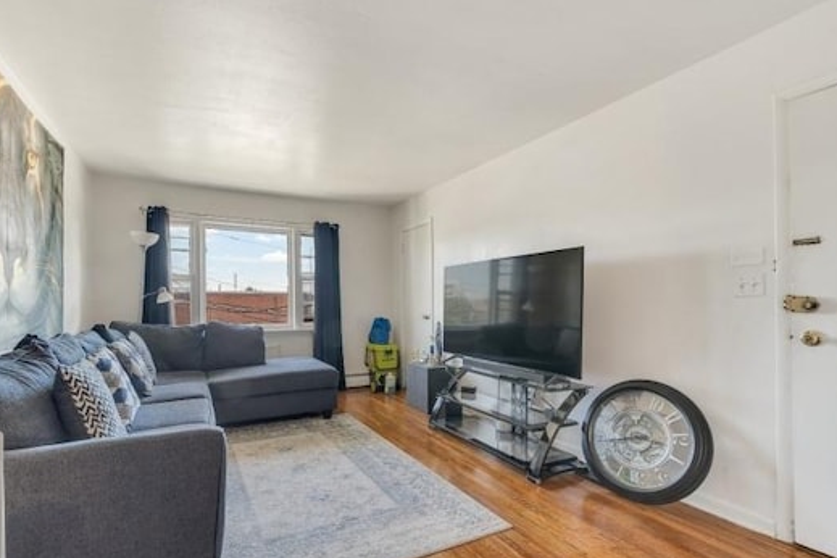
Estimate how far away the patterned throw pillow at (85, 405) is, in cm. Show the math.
Opposite edges: (68, 365), (100, 438)
Real size ≈ 31.2 cm
Size in pixels = √((100 - 68)² + (438 - 365)²) = 80 px
Focal length ≈ 420 px
Distance = focal length × real size / size in pixels = 420 × 31.2 / 80 = 163.8 cm
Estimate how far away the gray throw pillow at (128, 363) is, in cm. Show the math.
Opposite edges: (116, 340), (150, 394)
Real size ≈ 42.8 cm
Size in pixels = √((150 - 116)² + (394 - 340)²) = 64 px
Distance = focal length × real size / size in pixels = 420 × 42.8 / 64 = 280.9 cm
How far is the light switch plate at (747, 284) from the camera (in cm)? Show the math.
Opposite edges: (733, 284), (765, 284)
Real size ≈ 15.7 cm
Size in pixels = 765 - 733 = 32 px
Distance = focal length × real size / size in pixels = 420 × 15.7 / 32 = 206.1 cm
